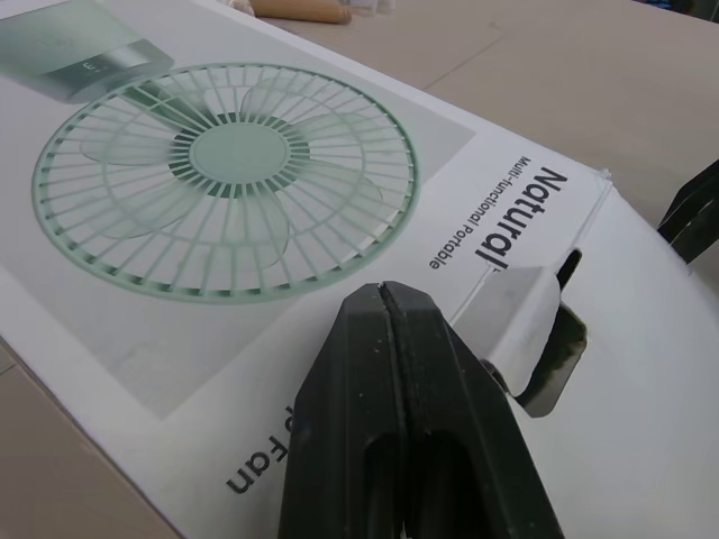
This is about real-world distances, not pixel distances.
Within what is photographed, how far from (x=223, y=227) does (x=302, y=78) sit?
8.1 cm

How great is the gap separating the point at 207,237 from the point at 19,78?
0.333ft

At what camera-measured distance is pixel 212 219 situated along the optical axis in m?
0.11

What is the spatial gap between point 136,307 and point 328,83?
0.11m

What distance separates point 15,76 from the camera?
5.75 inches

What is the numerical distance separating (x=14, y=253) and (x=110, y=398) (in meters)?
0.04

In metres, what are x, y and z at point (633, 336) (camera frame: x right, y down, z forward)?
(0.071, 0.018, 0.113)

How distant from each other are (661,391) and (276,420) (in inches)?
3.66

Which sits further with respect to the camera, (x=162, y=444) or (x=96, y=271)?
(x=96, y=271)

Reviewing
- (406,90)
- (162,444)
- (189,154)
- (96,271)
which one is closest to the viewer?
(162,444)

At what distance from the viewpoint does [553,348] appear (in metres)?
0.10

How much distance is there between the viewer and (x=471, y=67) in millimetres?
367

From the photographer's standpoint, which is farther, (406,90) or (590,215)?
(406,90)

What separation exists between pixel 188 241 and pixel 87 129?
58mm

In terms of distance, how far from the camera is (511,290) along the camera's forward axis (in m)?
0.11

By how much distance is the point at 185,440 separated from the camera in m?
0.08

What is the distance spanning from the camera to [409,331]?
0.242 ft

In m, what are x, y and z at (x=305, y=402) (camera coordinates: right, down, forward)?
(-0.009, 0.021, 0.069)

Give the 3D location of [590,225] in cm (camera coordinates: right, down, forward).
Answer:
(6.9, -1.3, 13.2)

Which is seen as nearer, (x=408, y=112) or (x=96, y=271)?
(x=96, y=271)

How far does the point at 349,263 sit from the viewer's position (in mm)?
112

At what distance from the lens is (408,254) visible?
116 millimetres

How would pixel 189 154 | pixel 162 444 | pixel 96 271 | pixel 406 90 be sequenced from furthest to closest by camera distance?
pixel 406 90 → pixel 189 154 → pixel 96 271 → pixel 162 444
